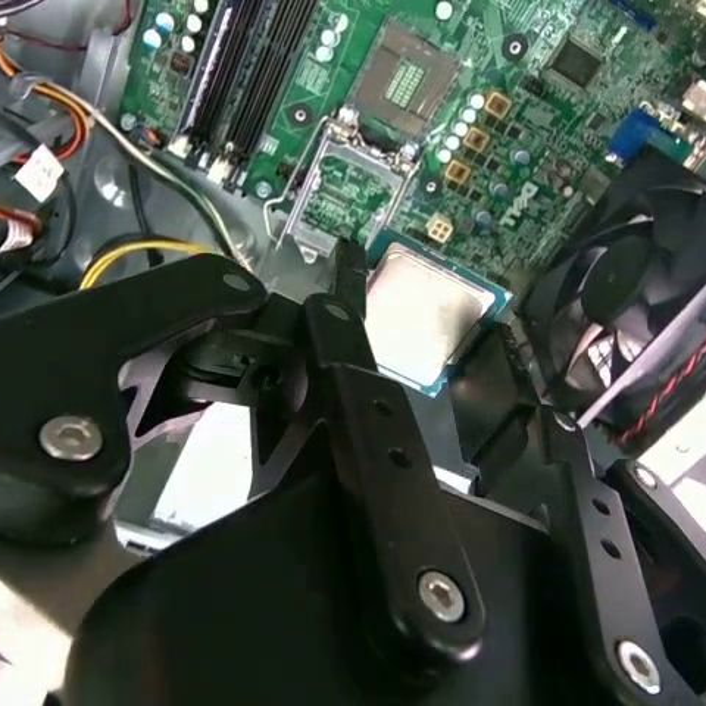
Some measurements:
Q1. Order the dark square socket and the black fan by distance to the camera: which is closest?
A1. the black fan

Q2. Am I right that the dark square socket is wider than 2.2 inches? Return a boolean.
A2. false

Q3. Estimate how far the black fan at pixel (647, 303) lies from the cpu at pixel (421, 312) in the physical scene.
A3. 4.2 inches

